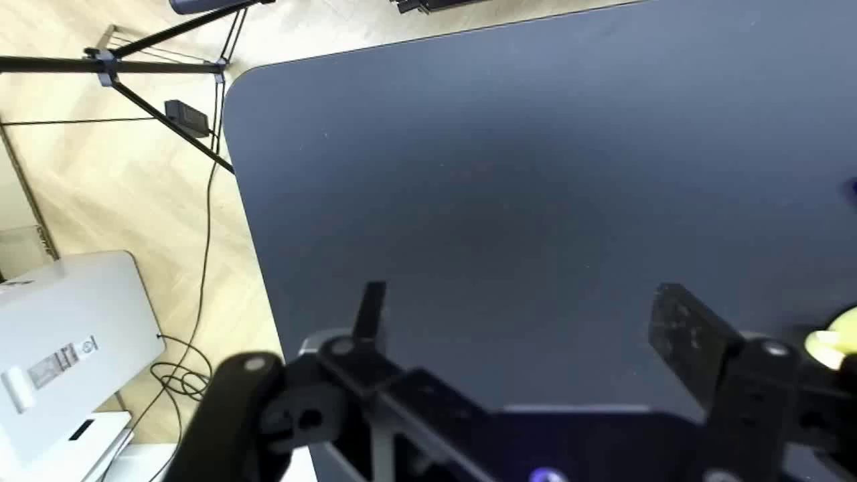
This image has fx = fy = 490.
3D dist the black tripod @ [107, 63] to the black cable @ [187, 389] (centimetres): 111.2
